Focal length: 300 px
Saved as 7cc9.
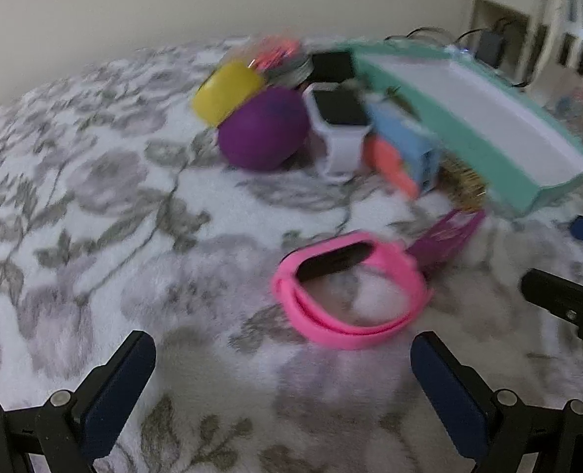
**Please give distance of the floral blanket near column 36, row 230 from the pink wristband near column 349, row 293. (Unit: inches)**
7.9 inches.

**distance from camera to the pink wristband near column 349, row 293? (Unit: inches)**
5.2 inches.

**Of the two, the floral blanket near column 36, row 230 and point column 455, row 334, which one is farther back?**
The floral blanket near column 36, row 230.

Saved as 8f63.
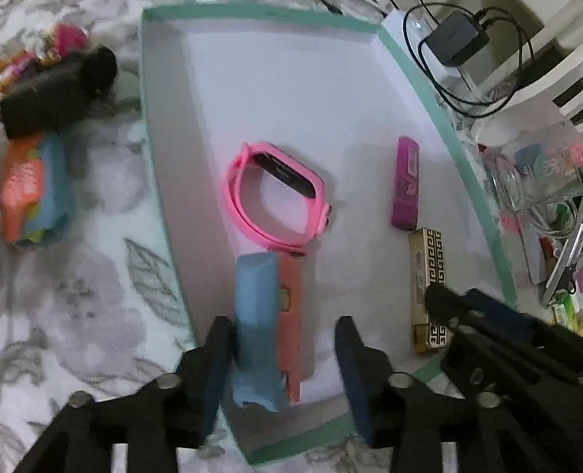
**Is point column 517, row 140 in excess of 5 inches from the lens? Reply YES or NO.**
YES.

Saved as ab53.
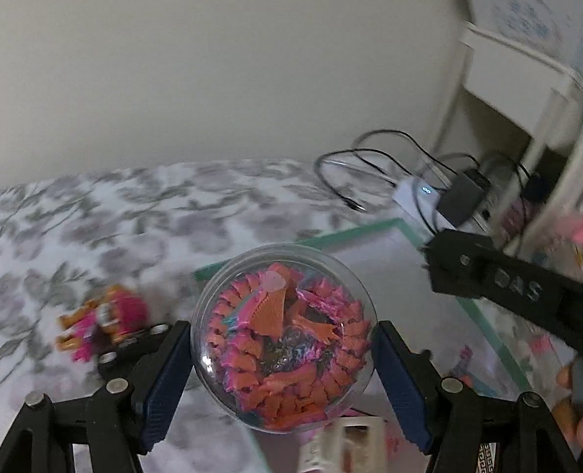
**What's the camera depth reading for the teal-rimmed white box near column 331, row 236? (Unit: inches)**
11.3 inches.

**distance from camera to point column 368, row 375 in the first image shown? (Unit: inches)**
4.3 inches.

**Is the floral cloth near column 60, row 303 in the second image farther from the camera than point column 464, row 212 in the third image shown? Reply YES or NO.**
NO.

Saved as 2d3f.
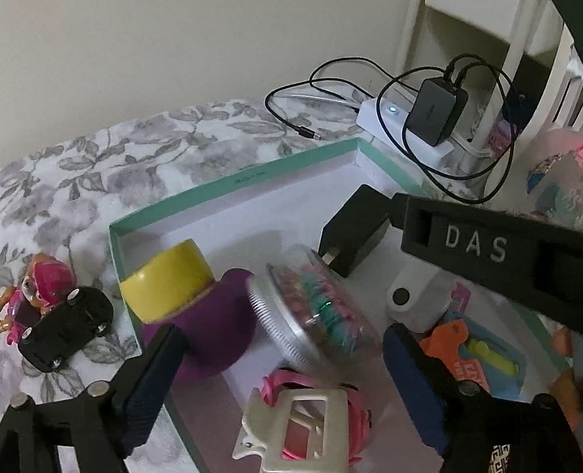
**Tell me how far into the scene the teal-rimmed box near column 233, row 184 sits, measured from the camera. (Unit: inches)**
8.9 inches.

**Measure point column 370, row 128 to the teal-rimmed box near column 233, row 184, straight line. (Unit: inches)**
7.6 inches.

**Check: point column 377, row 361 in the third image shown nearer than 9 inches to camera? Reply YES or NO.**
YES.

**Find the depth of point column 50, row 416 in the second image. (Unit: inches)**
3.8 inches.

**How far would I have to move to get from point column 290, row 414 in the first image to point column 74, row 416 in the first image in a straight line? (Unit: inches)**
2.9 inches.

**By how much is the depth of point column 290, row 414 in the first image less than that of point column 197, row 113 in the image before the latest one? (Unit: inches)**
11.1 inches.

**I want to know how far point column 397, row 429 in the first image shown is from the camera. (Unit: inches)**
3.7 inches.

